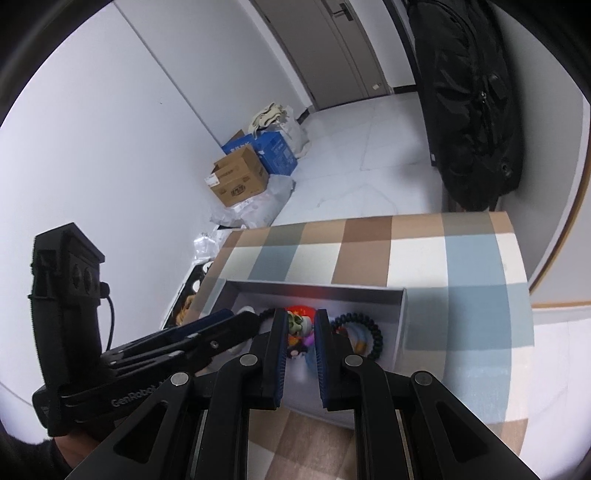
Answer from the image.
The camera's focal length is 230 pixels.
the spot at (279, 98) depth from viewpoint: 171.5 cm.
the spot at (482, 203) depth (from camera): 31.7 cm.
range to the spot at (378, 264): 23.7 cm.
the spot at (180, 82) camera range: 88.2 cm.
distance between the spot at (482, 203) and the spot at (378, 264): 28.8 cm.
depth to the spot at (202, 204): 113.5 cm.
